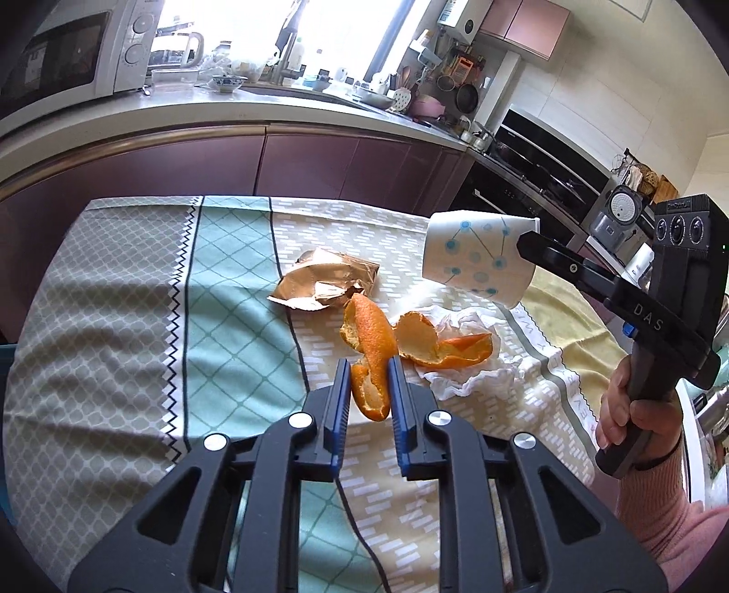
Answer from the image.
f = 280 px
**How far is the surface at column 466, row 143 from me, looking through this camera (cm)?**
Approximately 172.6 cm.

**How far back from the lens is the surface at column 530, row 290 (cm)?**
Approximately 42.5 cm.

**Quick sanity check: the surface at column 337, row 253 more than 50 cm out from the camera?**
Nope.

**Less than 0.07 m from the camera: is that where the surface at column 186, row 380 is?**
Nope.

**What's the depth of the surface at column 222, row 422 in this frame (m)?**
Approximately 0.137 m.

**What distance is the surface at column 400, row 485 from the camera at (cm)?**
Approximately 14.9 cm.

